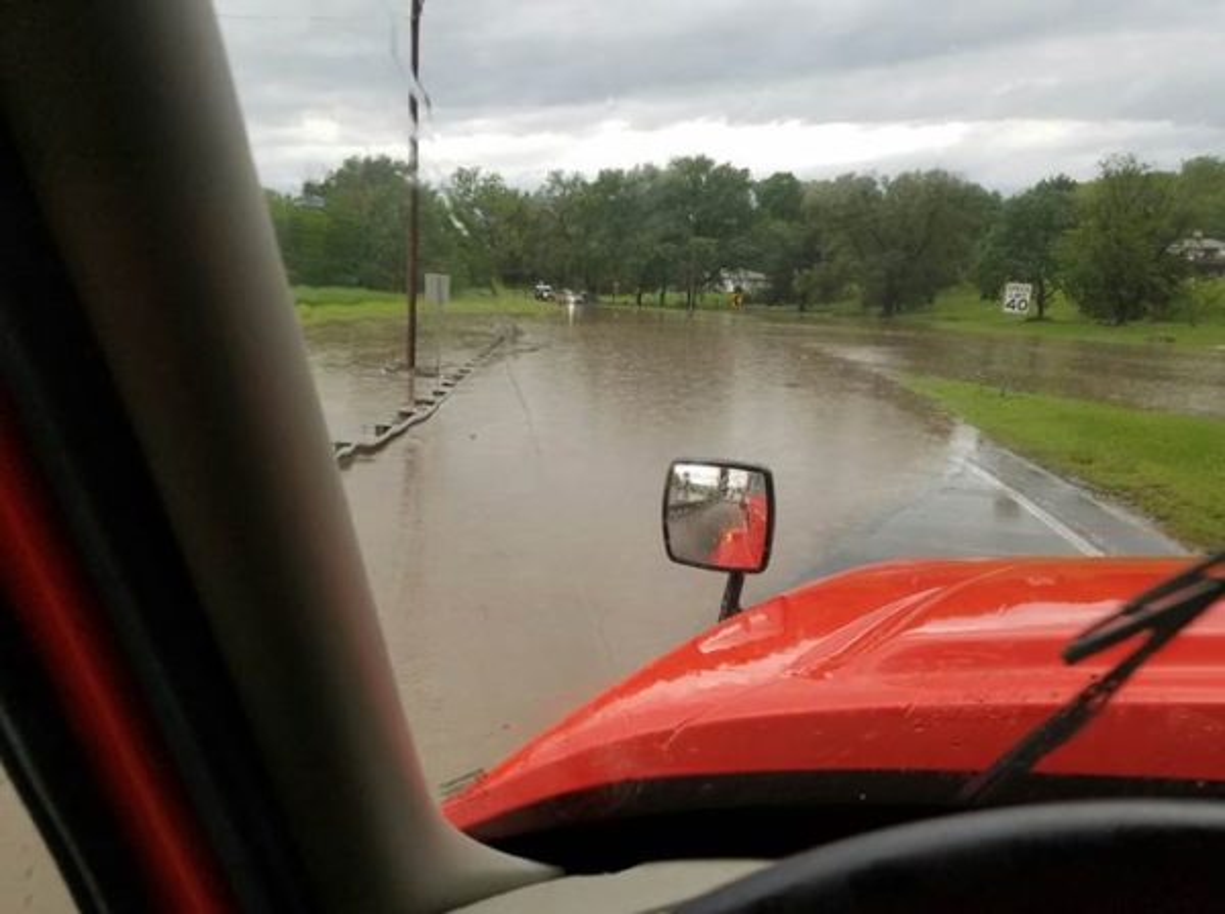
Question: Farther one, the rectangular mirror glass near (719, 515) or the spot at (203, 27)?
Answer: Checking the rectangular mirror glass near (719, 515) against the spot at (203, 27), the farther from the camera turns out to be the rectangular mirror glass near (719, 515).

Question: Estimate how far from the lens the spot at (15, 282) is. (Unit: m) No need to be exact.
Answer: The spot at (15, 282) sits 2.18 m from the camera.

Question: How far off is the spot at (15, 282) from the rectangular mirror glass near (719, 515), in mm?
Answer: The distance of the rectangular mirror glass near (719, 515) from the spot at (15, 282) is about 1566 mm.

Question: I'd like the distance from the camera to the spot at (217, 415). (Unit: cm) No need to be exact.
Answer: The range from the camera to the spot at (217, 415) is 228 cm.

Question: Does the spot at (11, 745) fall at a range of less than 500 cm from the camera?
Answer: Yes

